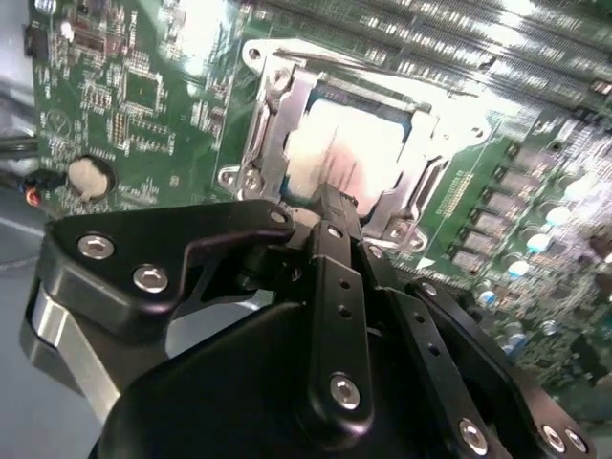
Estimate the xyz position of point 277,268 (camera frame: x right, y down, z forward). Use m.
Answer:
(-0.008, 0.013, 0.115)

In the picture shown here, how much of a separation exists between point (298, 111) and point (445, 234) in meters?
0.088

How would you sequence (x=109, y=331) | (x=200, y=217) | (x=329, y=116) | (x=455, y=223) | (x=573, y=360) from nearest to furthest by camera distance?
(x=109, y=331), (x=200, y=217), (x=329, y=116), (x=455, y=223), (x=573, y=360)

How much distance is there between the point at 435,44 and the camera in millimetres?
139

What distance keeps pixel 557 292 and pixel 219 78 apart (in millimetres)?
187

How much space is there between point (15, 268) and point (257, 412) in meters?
0.177

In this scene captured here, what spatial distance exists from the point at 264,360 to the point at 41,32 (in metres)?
0.173

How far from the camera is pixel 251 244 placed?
0.105m

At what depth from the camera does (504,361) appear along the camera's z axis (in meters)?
0.099

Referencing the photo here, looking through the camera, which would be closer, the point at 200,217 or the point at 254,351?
the point at 254,351

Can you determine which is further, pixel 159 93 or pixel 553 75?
pixel 159 93

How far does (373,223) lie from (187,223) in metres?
0.101

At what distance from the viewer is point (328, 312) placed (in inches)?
3.18

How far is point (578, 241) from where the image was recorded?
0.557 ft

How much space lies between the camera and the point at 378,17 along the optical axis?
0.451ft

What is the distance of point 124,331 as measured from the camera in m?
0.068

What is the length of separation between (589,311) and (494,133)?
10.8cm

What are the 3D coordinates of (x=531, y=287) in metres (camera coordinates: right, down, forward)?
(0.112, 0.030, 0.185)

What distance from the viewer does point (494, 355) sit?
0.101m

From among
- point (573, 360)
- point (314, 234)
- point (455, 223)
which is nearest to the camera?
point (314, 234)

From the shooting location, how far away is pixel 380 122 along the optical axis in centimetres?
15.0

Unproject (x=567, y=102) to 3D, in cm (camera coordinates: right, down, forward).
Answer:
(9.9, -4.7, 14.1)

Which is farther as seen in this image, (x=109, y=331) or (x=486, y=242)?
(x=486, y=242)
